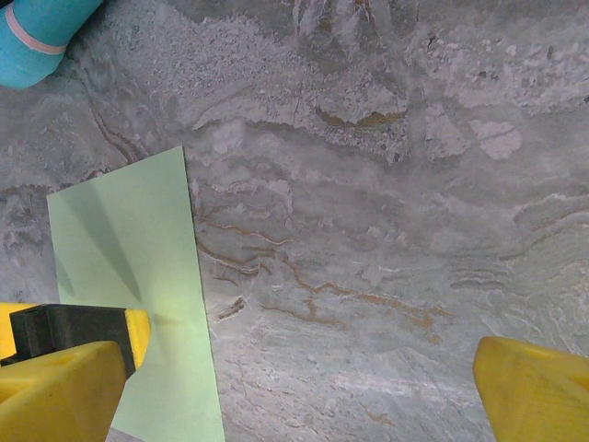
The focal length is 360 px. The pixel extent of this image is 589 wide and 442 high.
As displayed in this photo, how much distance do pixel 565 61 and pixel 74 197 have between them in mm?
322

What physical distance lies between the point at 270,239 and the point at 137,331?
98 mm

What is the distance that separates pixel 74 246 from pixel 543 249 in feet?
1.058

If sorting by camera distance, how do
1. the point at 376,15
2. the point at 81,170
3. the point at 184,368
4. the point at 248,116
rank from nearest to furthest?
the point at 376,15 → the point at 248,116 → the point at 184,368 → the point at 81,170

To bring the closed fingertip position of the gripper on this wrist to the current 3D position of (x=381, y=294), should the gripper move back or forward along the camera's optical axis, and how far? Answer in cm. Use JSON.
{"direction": "forward", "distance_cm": 5.3}

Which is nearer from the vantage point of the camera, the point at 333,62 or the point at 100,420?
the point at 100,420

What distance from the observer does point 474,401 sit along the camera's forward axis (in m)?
0.129

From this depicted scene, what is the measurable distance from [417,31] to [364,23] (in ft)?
0.073

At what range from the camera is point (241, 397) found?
198mm

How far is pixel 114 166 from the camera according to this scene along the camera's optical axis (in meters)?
0.253

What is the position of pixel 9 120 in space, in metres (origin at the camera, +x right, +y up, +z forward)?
(-0.287, 0.102, 0.357)

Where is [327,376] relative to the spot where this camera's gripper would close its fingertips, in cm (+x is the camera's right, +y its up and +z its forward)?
(1.3, -3.6, 7.2)

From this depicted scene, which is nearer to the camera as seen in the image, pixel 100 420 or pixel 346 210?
pixel 100 420

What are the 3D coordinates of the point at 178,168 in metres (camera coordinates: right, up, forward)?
(-0.070, 0.031, 0.213)

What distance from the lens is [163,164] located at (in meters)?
0.221

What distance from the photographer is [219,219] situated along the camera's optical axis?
0.646 feet

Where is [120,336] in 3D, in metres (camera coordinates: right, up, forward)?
(-0.095, -0.062, 0.193)

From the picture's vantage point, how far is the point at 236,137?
185 millimetres

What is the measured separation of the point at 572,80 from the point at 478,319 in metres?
0.081

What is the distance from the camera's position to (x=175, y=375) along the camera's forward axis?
0.760 ft

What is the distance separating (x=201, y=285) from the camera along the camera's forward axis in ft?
0.688

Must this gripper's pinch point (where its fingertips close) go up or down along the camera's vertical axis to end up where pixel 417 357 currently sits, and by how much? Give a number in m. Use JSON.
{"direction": "down", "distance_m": 0.018}

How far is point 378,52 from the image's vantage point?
0.139 m

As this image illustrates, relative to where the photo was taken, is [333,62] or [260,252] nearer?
[333,62]

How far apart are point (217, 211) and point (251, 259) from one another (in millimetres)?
34

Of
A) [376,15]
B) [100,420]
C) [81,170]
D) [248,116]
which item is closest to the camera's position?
[100,420]

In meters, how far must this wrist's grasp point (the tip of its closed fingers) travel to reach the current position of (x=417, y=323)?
0.065
